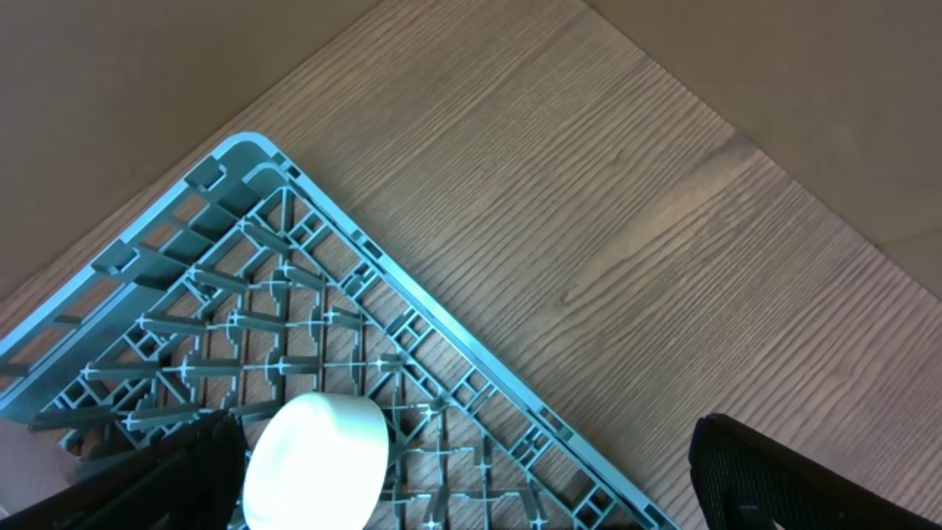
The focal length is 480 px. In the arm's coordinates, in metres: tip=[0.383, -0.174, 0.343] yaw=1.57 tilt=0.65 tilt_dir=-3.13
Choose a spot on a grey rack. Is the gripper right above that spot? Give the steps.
Grey rack: at (112, 373)
Spot straight below the gripper: (472, 385)
Offset right in the image ≈ -0.289 m
Offset up in the image ≈ 0.009 m
Image right, in the arm's axes = (cos(yaw), sin(yaw)) = (cos(1.57), sin(1.57)) = (0.001, 1.000)
Image up, in the arm's axes = (-sin(yaw), cos(yaw)) = (-1.000, 0.001)
Move = offset right · image right + offset up · image up = -0.289 · (0.001, 1.000) + 0.009 · (-1.000, 0.001) = (-0.009, -0.289) m
New position = tip + move = (0.383, -0.174) + (-0.009, -0.289) = (0.374, -0.463) m
Distance to move = √((-0.009)² + (-0.289)²) = 0.289 m
Lined up (within 0.02 m)? 0.289 ≥ 0.02, so no
